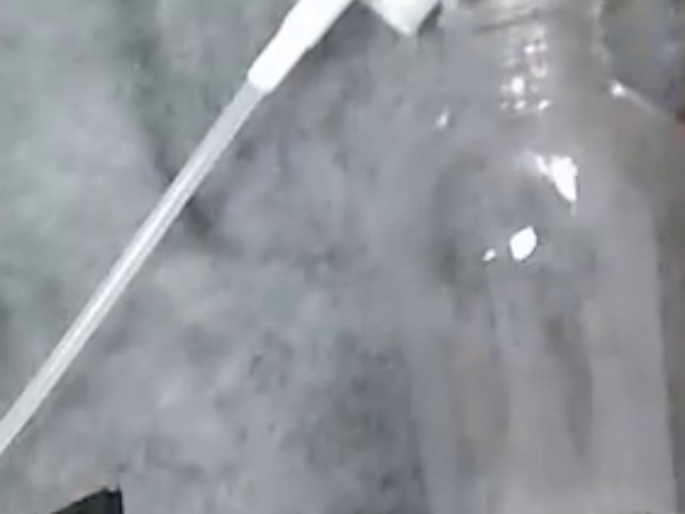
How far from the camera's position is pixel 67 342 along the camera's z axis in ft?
0.54

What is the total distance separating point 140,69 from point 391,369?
59 mm

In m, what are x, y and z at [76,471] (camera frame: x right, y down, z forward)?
(-0.043, 0.034, 0.172)

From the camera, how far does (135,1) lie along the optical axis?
0.15 metres

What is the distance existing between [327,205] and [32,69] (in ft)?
0.15

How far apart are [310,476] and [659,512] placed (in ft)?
0.19

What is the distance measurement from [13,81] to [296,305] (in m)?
0.05

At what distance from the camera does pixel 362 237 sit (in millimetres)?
166

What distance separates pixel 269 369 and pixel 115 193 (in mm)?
36

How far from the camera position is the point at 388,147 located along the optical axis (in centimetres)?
16.3

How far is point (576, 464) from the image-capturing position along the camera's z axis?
0.18 meters

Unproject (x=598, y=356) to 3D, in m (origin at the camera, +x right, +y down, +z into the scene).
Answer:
(0.040, 0.016, 0.176)

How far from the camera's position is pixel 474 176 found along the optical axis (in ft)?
0.54

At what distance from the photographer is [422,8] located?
0.504ft

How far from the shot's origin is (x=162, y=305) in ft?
0.54

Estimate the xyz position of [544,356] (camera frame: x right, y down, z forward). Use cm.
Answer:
(3.2, 1.6, 17.5)

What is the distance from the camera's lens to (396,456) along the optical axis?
0.582 ft
